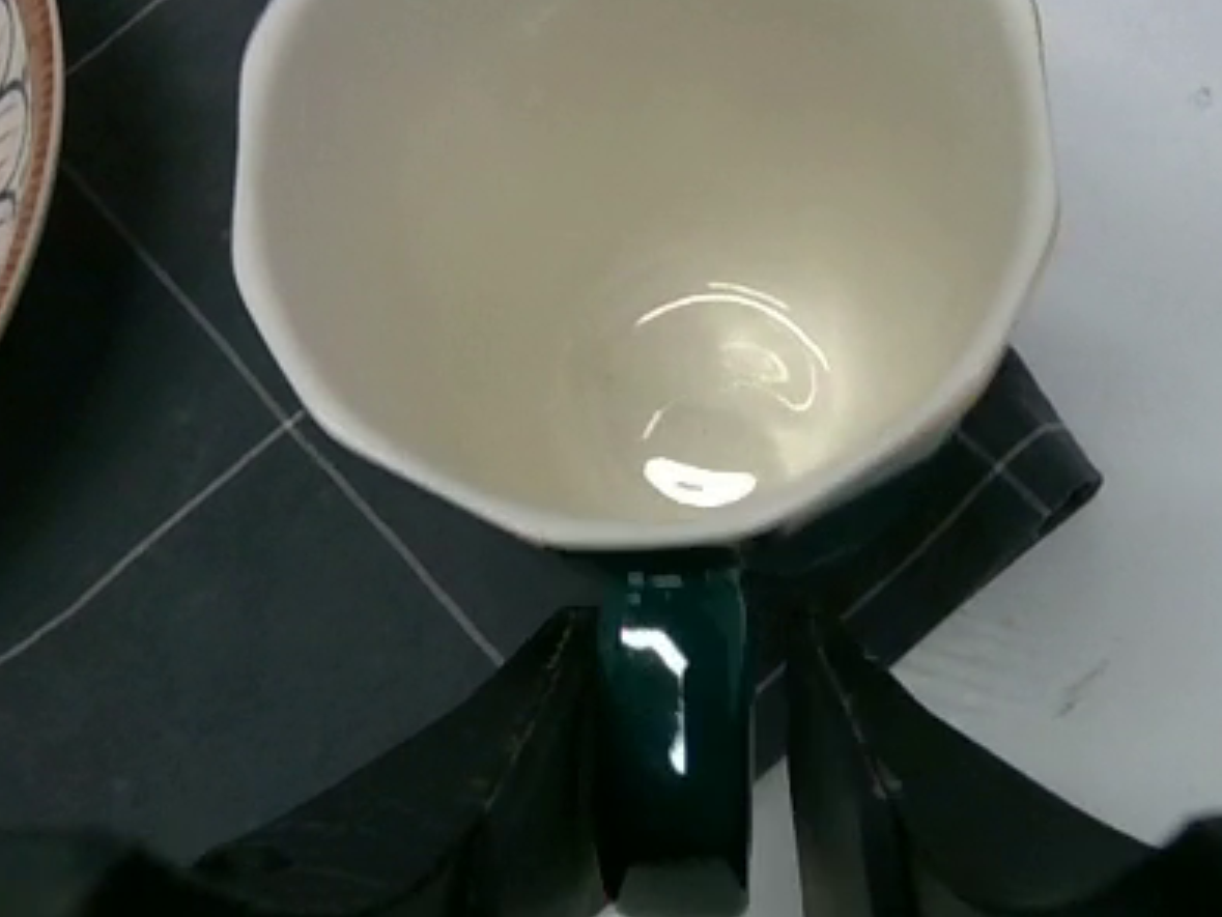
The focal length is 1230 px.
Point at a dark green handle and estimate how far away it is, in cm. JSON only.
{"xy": [673, 719], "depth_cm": 12.0}
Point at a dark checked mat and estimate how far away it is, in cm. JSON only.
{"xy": [113, 595], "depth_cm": 22.6}
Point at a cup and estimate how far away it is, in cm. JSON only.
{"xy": [638, 129], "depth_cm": 14.9}
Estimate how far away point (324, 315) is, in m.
0.123
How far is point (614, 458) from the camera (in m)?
0.164
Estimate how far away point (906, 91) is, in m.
0.133
